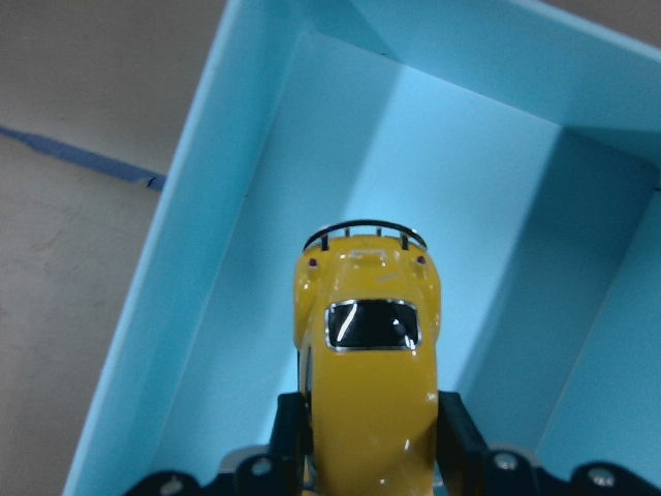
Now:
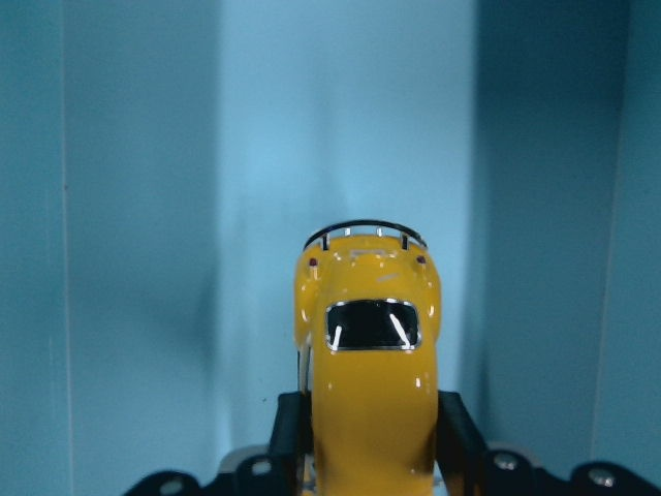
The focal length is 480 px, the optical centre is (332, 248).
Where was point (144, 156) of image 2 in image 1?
[300, 197]
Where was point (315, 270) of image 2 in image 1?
moved
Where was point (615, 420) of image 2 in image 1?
hidden
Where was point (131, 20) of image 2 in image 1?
[325, 111]
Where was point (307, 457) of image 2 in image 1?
moved
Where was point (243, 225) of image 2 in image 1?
hidden
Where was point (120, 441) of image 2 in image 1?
[217, 367]
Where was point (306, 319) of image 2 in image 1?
moved
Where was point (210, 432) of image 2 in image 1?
[274, 382]
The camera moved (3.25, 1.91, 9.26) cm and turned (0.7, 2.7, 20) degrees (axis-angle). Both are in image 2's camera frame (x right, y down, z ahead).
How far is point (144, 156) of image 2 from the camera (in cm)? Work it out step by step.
In image 1: (300, 197)
Lens distortion: small
With the camera's turn undone = (300, 197) rotated by (-0.7, -2.7, -20) degrees = (263, 221)
Shift in x = 263 - 144 = 119 px
Pixels from centre = 263 - 332 = -69 px
Depth = (focal length · move right - pixels from centre · move ahead) / shift = (480 · 3.25 - (-69) · 9.26) / 119 = (1560 - (-638.94)) / 119 = 2198.94 / 119 = 18.5 cm
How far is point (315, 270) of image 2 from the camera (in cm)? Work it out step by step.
In image 1: it moved, so can't triangulate
Estimated depth ≈ 15.1 cm
